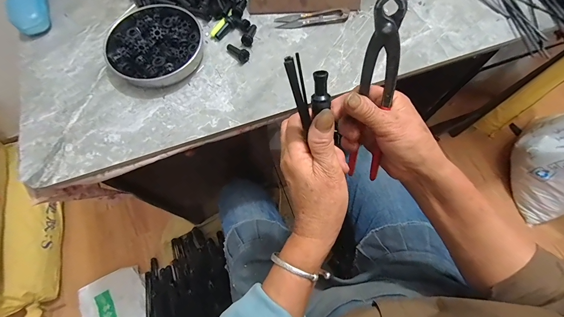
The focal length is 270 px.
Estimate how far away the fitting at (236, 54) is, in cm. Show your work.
Edges: (228, 44), (248, 61)
True size ≈ 3.9 cm
Apparent size = √((248 - 228)² + (61 - 44)²) = 26 px
Depth = focal length · true size / apparent size = 270 · 3.9 / 26 = 40.5 cm
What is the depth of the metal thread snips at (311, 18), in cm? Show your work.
Edges: (274, 22), (350, 12)
True size ≈ 12.4 cm
Apparent size = √((350 - 274)² + (22 - 12)²) = 77 px
Depth = focal length · true size / apparent size = 270 · 12.4 / 77 = 43.5 cm
